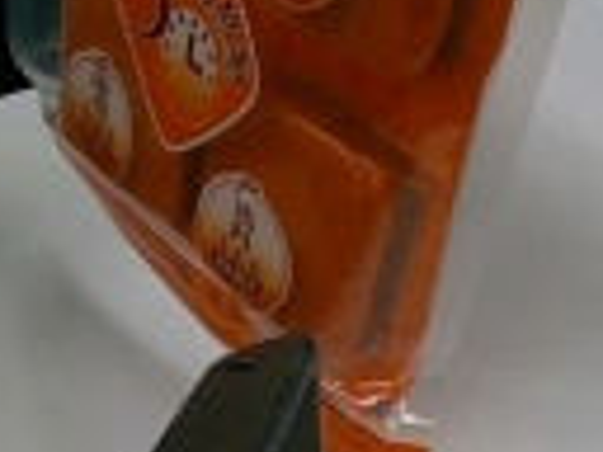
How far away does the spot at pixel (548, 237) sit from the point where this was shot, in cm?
Approx. 35.1 cm.

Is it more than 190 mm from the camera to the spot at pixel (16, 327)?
Yes.

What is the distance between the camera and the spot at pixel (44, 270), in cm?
Approx. 39.0 cm.

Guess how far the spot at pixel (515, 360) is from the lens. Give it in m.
Approx. 0.298 m.

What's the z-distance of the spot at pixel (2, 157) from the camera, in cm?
Approx. 47.6 cm.

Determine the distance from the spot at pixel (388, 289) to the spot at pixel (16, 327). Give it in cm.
Approx. 19.2 cm.

